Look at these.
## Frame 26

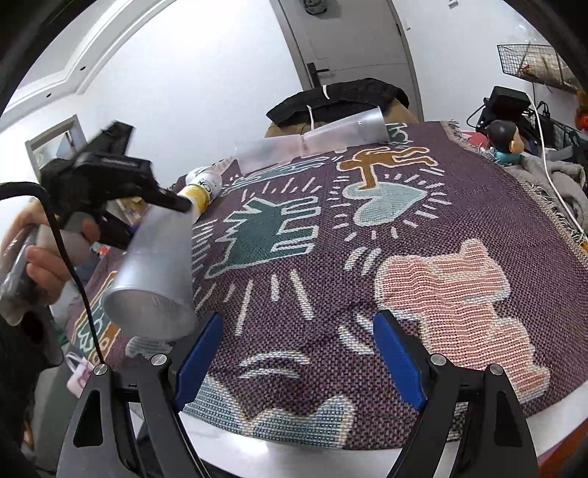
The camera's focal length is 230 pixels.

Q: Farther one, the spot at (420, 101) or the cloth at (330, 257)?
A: The spot at (420, 101)
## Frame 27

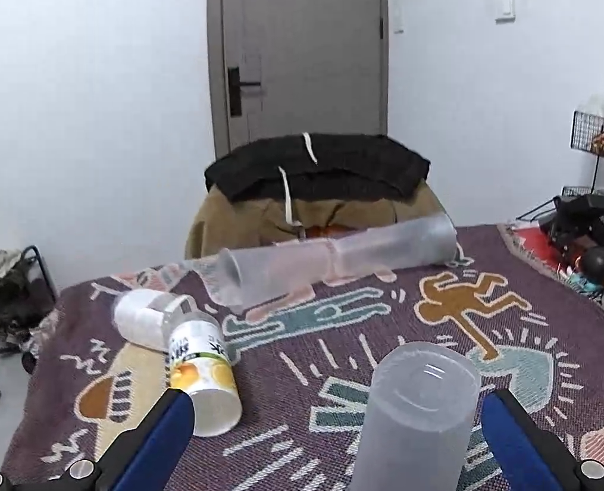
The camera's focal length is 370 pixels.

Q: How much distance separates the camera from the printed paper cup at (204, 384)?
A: 28.5 cm
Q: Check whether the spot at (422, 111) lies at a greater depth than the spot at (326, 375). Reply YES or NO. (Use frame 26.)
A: YES
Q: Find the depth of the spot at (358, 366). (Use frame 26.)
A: 12.6 cm
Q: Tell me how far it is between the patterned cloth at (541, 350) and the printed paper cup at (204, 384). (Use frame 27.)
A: 38.5 cm
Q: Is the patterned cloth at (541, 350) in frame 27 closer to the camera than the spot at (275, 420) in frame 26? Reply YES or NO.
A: NO
